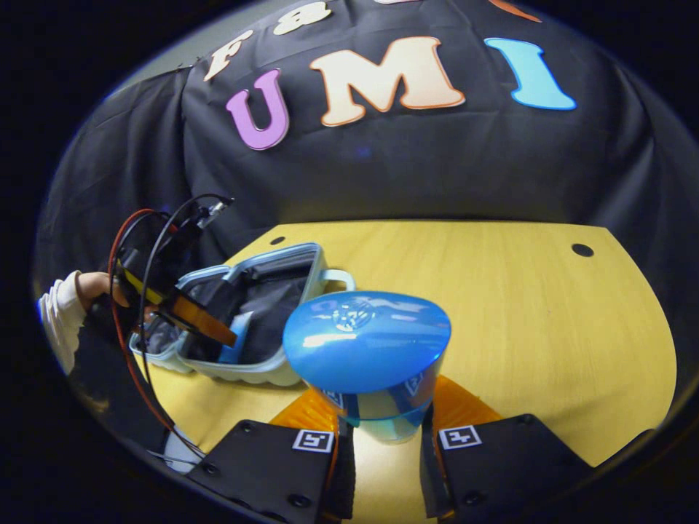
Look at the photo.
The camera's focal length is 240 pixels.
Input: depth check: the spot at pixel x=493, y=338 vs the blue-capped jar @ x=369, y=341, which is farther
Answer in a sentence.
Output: Seen from the camera, of the spot at pixel x=493, y=338 and the blue-capped jar @ x=369, y=341 the further one is the spot at pixel x=493, y=338.
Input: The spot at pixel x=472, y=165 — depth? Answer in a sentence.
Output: The depth of the spot at pixel x=472, y=165 is 44.9 cm.
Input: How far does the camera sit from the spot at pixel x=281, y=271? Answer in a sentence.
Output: From the lens, the spot at pixel x=281, y=271 is about 50.2 cm away.
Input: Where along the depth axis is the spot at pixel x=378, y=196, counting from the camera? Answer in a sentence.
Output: From the viewpoint of this photo, the spot at pixel x=378, y=196 is 61.5 cm away.
